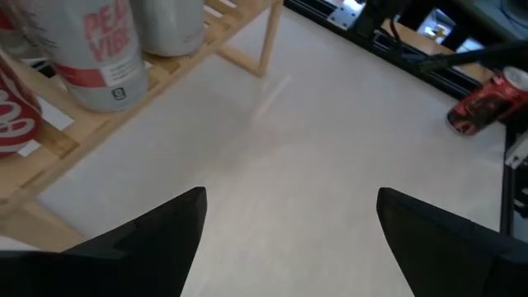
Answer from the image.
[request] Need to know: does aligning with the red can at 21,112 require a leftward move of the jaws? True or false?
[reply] true
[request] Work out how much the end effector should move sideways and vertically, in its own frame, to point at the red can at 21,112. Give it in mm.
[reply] 159 mm left and 23 mm up
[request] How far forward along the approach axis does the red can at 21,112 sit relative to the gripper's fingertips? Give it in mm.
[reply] around 61 mm
